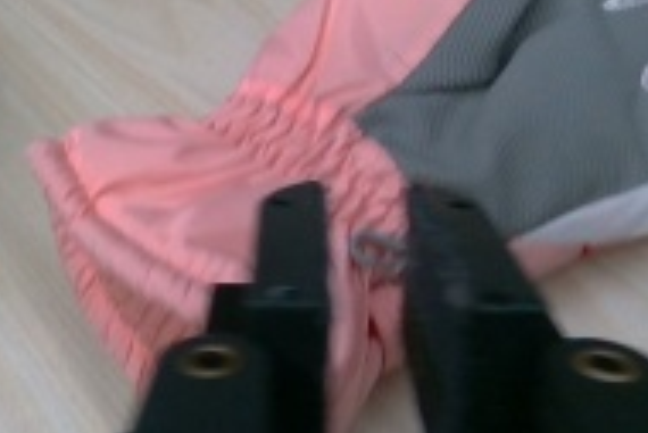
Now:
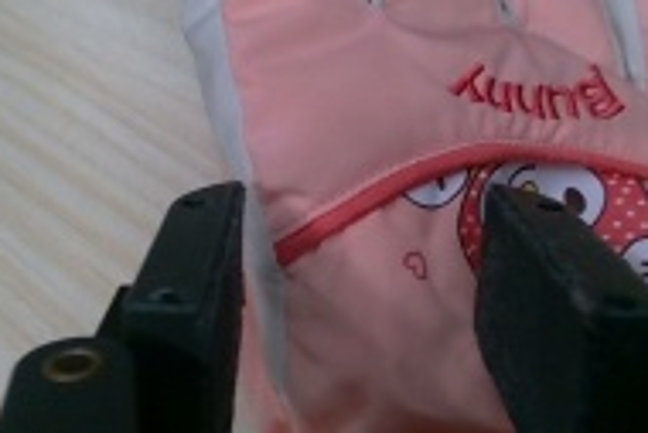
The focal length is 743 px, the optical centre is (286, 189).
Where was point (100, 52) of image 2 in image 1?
out of view
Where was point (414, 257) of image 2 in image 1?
out of view
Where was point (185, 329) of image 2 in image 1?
on the gripper
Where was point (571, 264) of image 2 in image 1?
on the gripper
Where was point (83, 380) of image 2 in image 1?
on the gripper
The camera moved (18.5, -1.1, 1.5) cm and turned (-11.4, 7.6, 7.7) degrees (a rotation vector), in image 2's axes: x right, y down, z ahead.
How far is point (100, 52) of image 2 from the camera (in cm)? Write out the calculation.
Match in image 1: out of view, so can't triangulate
Depth ≈ 18.1 cm
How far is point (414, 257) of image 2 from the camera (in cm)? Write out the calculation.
Match in image 1: out of view, so can't triangulate
Depth ≈ 11.7 cm
